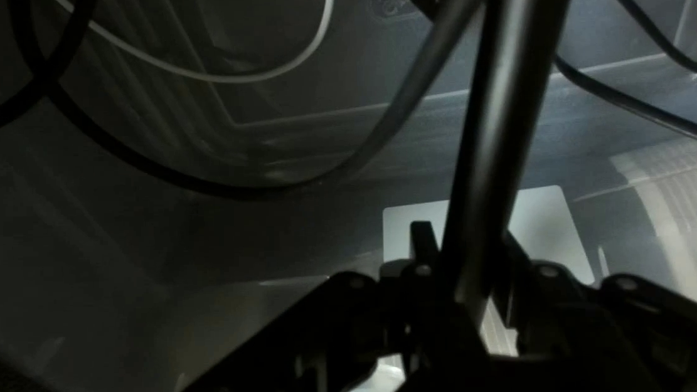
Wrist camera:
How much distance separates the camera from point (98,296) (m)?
Approx. 0.225 m
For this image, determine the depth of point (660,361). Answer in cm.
Approx. 10.4 cm
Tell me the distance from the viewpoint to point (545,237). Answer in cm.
Approx. 22.0 cm
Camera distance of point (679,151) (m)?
Approx. 0.234 m
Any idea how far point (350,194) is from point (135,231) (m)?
Approx. 0.115 m
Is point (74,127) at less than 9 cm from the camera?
No
